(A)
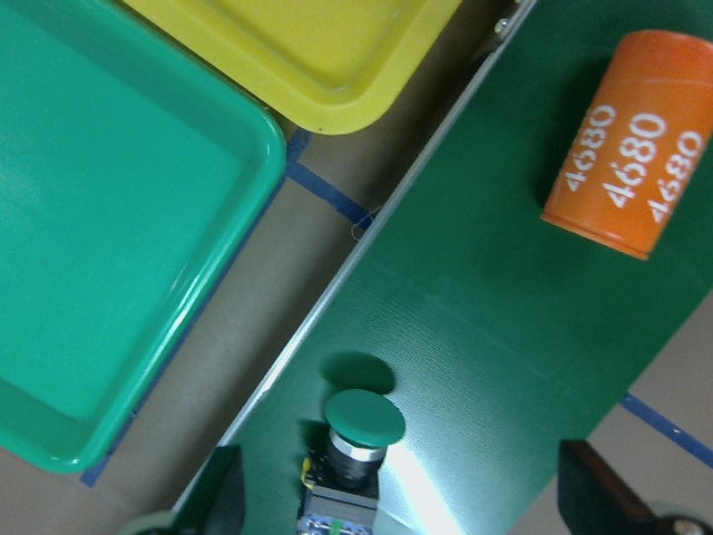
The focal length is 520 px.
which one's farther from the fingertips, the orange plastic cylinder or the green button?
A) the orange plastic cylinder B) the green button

A) the orange plastic cylinder

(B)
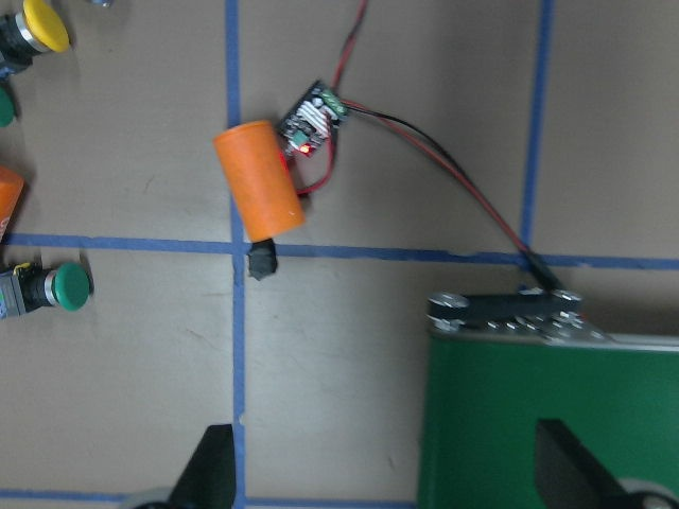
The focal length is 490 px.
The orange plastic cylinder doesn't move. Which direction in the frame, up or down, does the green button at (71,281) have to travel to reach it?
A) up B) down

A) up

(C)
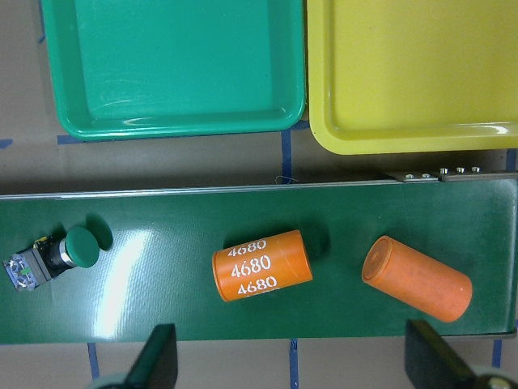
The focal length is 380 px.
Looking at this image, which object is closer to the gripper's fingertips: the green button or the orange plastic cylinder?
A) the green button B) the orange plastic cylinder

B) the orange plastic cylinder

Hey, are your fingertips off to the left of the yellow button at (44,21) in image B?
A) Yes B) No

B) No

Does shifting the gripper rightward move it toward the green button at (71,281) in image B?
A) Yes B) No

B) No

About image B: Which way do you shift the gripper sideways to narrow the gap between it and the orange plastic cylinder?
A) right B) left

B) left

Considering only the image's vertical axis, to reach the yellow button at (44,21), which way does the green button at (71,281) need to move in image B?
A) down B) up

B) up

